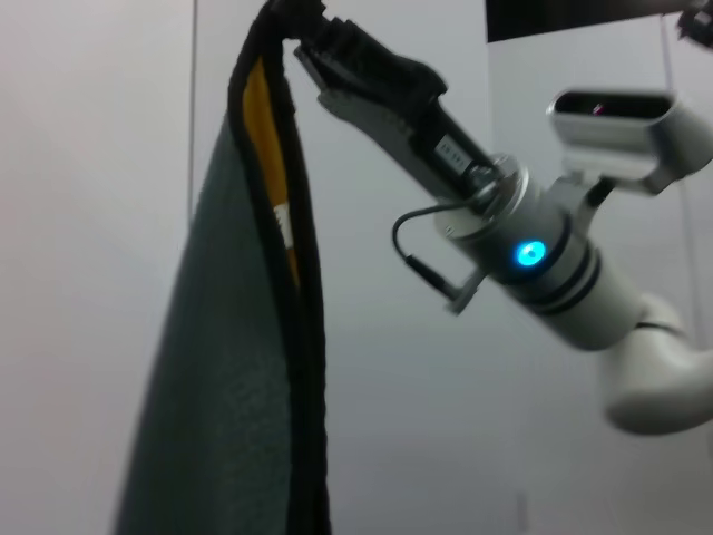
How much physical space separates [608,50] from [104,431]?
1334 mm

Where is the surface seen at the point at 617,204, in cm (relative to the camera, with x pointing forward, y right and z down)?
(140.2, 55.0, -13.6)

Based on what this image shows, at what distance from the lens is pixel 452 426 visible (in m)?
0.78

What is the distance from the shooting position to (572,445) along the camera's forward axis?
1.30 m

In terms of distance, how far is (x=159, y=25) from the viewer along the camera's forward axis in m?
0.87

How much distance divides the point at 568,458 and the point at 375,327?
0.68 metres

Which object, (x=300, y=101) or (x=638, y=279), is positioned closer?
(x=300, y=101)

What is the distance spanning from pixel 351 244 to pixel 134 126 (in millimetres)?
293

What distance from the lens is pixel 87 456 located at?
665 mm

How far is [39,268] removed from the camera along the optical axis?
622 mm

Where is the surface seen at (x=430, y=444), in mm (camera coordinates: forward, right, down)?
(777, 92, 198)

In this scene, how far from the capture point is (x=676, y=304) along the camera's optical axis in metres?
1.31

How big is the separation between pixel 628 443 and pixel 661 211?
18.22 inches

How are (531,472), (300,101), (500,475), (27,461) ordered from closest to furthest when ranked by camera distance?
(27,461) < (500,475) < (300,101) < (531,472)

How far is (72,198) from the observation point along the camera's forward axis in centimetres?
67.7

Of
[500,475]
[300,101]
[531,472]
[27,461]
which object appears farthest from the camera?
[531,472]

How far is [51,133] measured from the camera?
65.4 centimetres

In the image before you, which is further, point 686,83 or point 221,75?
point 686,83

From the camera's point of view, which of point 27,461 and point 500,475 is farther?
point 500,475

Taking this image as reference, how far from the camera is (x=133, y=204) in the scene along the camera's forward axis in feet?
2.56

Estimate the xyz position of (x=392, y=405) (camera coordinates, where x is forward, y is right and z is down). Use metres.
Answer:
(0.795, 0.050, 0.158)

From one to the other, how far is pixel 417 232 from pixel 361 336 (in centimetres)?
14.7

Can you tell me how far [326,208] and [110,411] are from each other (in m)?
0.35
